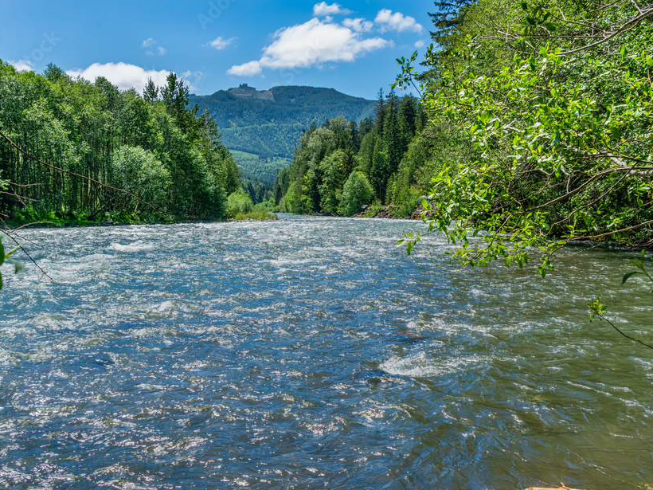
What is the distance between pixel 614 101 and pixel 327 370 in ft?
17.5

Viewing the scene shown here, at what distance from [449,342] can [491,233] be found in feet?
13.2

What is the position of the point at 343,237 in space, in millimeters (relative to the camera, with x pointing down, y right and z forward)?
(-525, 1138, 28271)

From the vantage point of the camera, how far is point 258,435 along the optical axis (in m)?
5.20

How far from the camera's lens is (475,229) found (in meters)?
4.65

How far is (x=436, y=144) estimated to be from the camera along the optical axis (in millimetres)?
42063

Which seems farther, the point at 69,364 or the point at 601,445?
the point at 69,364

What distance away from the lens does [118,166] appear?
4396 centimetres

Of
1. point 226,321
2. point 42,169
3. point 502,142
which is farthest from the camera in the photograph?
point 42,169

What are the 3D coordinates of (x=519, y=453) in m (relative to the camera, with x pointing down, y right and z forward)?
(2.36, 2.19, 4.80)

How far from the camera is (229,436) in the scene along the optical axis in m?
5.16

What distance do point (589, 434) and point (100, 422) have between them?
602 centimetres

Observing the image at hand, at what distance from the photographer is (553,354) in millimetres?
7504

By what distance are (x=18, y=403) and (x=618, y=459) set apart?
292 inches

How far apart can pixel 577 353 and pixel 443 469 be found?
4370 mm

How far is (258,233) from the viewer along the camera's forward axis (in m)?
30.6

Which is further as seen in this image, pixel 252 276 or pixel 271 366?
pixel 252 276

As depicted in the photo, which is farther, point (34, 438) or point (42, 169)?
point (42, 169)

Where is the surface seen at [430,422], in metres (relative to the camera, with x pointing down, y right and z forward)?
(2.30, 1.34, 5.49)

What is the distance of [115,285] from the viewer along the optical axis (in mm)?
12240

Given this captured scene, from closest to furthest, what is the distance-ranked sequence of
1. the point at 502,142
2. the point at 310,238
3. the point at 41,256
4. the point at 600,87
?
the point at 502,142 < the point at 600,87 < the point at 41,256 < the point at 310,238

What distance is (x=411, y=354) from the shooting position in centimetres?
762

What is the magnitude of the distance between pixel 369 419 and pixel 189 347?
385 cm
